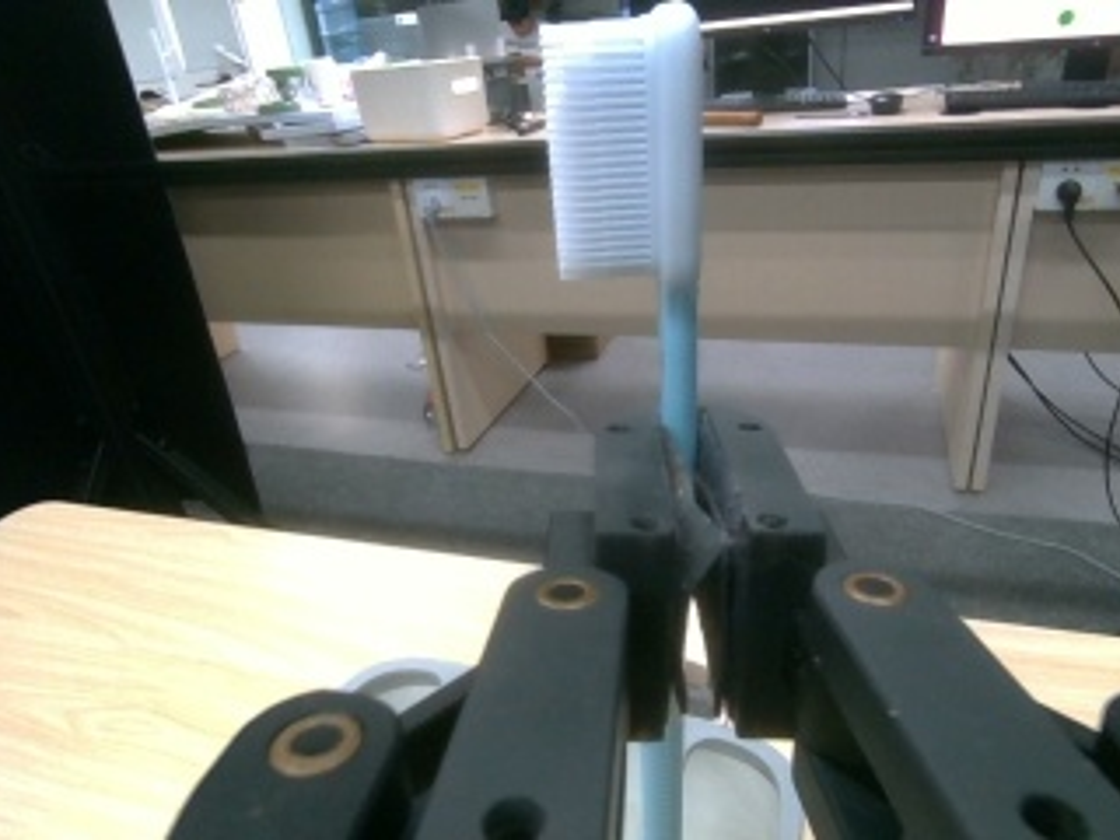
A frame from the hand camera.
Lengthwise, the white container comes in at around 0.8 ft.
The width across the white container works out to 0.4 ft.
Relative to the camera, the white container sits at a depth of 4.9 ft.
